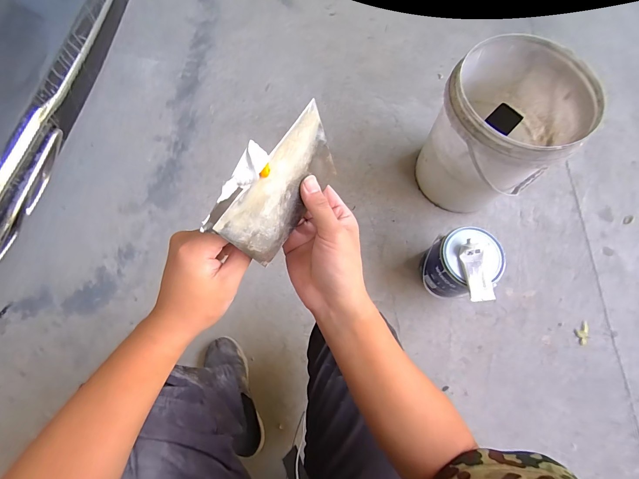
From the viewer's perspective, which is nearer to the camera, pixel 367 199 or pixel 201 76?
pixel 367 199

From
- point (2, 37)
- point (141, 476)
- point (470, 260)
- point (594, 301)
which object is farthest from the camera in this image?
point (594, 301)

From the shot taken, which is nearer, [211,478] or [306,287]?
[306,287]

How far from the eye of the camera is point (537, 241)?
901mm

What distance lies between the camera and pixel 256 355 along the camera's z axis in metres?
0.770

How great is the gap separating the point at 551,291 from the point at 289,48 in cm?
113.3

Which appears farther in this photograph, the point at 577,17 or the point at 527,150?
the point at 577,17

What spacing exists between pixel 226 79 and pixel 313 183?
0.942m

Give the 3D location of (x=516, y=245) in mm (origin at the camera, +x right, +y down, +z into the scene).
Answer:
(577, 18, 890)

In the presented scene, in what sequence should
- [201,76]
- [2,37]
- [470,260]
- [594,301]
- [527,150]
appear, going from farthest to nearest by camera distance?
1. [201,76]
2. [594,301]
3. [470,260]
4. [527,150]
5. [2,37]

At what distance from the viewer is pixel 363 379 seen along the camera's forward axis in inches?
11.99

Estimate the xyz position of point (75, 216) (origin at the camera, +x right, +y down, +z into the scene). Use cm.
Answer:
(-67.1, -6.3, 83.8)

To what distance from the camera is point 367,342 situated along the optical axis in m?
0.293

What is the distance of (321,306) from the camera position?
11.58 inches

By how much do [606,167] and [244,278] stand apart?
1.178 m

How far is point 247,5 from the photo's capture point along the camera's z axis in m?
1.156

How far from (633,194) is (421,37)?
870 mm

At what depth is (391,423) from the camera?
0.306m

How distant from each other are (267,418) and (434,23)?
4.536ft

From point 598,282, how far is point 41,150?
4.384 feet

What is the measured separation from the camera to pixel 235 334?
796mm

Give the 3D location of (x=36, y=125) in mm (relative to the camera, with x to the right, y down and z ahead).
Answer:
(-465, -187, 501)

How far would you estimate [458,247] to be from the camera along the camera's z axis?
2.322 feet
